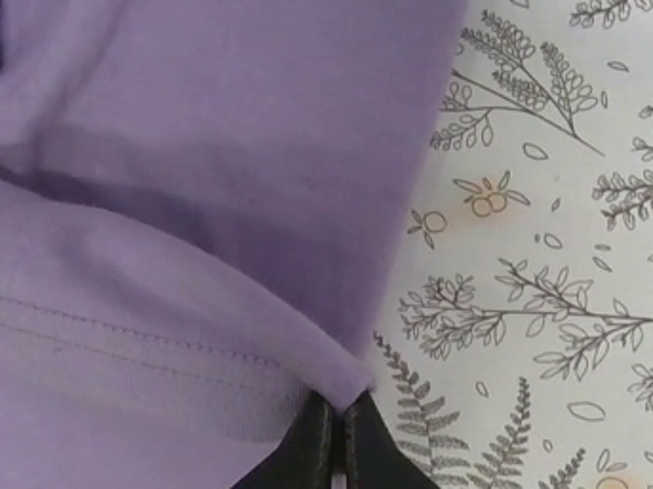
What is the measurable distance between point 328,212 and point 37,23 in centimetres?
8.5

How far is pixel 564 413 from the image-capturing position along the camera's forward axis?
0.671 ft

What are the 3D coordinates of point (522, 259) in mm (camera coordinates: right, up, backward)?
(51, -4, -195)

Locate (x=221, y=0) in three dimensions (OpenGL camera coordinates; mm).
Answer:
(-25, 58, -186)

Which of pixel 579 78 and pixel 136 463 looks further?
pixel 136 463

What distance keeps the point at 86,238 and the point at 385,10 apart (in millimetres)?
87

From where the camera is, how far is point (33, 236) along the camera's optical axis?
166 millimetres

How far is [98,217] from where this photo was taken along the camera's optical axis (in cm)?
16.5

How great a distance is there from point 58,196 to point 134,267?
5.7cm

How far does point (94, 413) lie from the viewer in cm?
21.1

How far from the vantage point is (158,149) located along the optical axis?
19.7 cm

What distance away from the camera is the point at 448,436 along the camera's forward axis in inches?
8.38

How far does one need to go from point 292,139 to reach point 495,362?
8.2cm

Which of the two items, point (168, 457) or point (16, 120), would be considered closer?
point (16, 120)

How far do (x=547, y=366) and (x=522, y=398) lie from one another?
1.2 centimetres

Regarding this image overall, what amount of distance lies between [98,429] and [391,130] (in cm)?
11.8

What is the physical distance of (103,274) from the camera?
162 mm

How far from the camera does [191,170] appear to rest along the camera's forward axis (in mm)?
197

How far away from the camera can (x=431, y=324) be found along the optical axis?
0.204 m

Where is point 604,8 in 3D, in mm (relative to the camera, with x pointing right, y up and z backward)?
(64, 54, -175)

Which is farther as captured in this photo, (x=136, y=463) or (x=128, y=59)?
(x=136, y=463)
